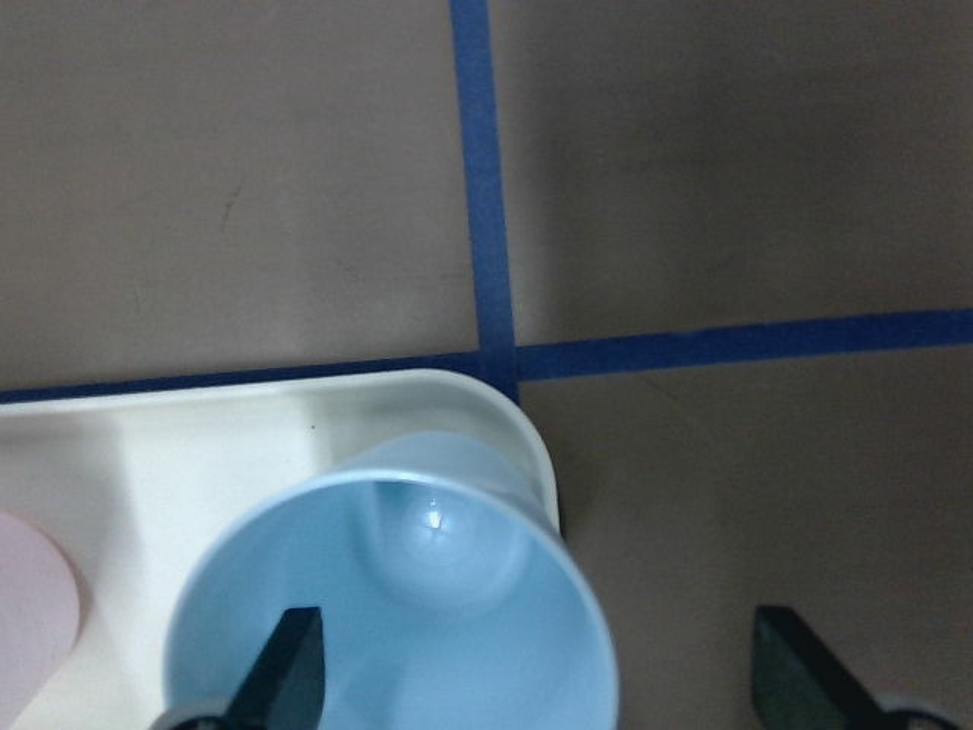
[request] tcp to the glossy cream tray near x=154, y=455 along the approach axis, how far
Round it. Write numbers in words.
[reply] four centimetres
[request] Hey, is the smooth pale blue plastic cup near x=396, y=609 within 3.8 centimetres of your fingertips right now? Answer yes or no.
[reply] no
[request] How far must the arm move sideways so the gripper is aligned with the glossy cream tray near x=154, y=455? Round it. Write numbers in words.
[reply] eleven centimetres left
